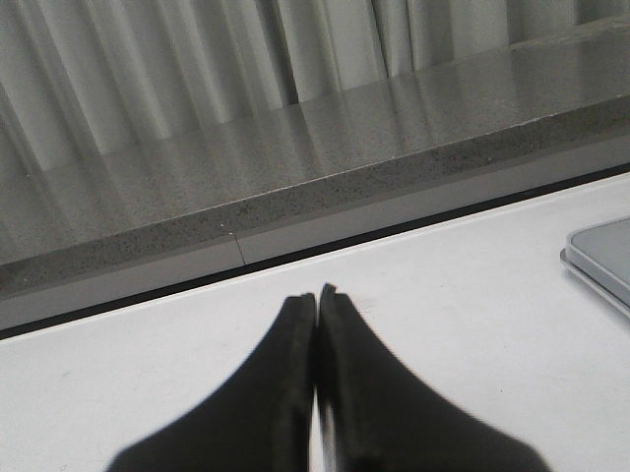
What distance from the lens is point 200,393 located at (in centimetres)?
41.5

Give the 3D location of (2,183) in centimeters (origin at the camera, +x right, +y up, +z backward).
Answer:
(-74.3, 7.3, -115.5)

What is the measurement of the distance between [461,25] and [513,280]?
883 millimetres

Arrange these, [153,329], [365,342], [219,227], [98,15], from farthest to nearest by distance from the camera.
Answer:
[98,15]
[219,227]
[153,329]
[365,342]

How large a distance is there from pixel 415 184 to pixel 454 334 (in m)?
0.22

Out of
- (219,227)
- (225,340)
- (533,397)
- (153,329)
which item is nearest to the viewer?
(533,397)

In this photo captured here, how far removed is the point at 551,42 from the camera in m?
0.99

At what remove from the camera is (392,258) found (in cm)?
54.2

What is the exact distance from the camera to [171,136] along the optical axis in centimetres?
113.1

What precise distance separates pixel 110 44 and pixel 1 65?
0.23m

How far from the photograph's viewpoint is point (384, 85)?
1058 millimetres

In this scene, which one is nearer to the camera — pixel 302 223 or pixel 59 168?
pixel 302 223

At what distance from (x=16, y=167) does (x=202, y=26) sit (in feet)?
1.85

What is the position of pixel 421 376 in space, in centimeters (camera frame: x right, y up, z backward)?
(8.1, -12.4, -37.1)

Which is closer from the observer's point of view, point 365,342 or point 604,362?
point 365,342

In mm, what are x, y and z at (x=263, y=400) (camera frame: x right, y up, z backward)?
(-8, -27, -70)

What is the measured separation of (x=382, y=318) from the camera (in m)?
0.45

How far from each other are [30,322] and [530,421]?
22.69 inches

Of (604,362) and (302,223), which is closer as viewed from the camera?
(604,362)

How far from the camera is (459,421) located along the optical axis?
64 mm

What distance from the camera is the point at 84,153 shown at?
1.18 meters

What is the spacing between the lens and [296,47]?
1107mm

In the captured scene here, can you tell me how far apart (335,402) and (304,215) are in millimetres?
503
